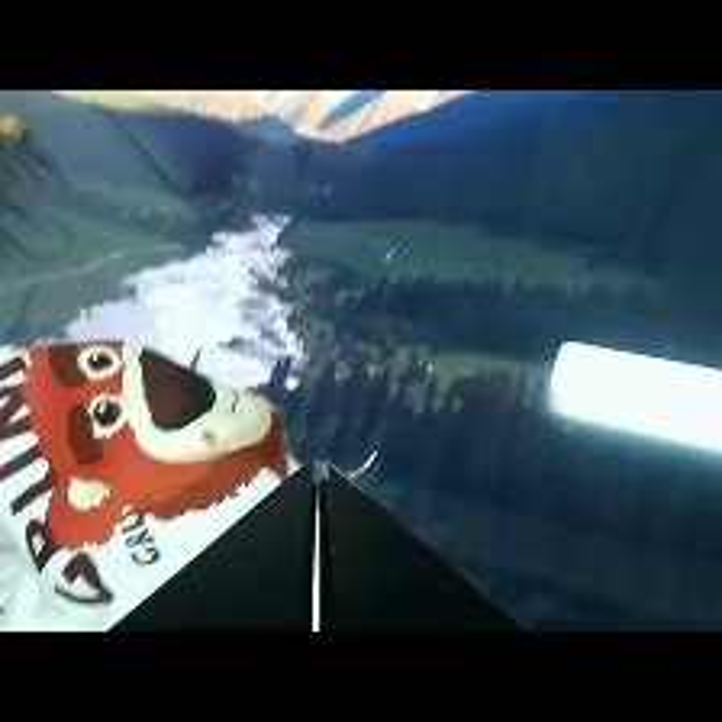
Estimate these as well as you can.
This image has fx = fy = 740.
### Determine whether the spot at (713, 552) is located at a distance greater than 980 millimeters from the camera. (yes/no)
no

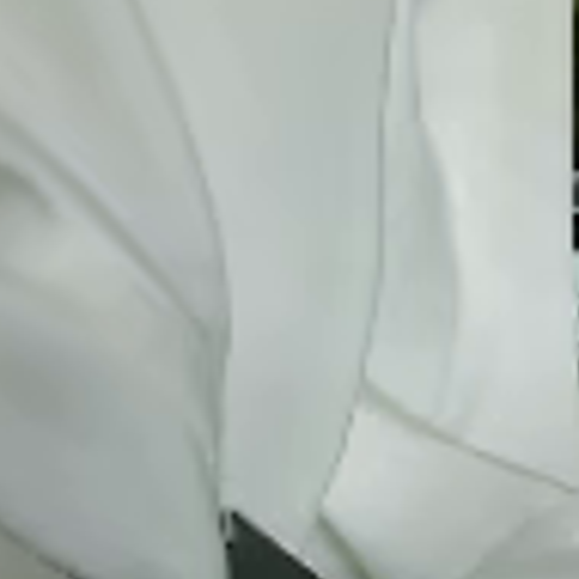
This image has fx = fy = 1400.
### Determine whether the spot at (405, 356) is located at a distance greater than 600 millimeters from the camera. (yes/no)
no

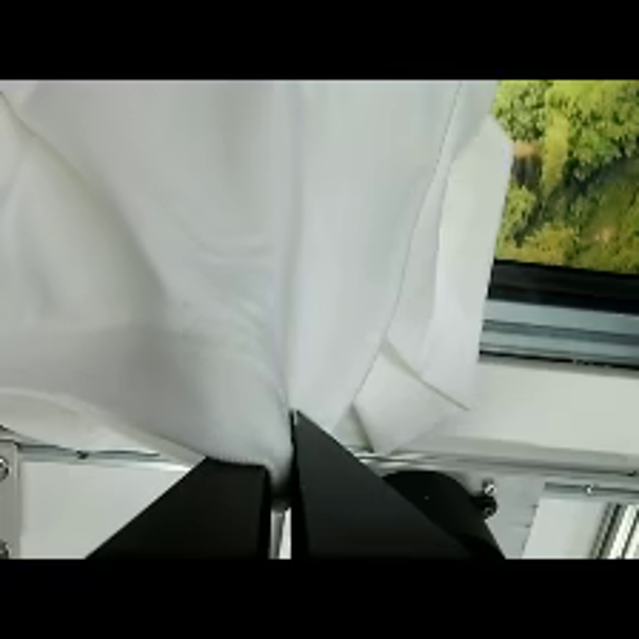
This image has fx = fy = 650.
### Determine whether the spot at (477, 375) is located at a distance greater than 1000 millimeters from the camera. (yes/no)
no

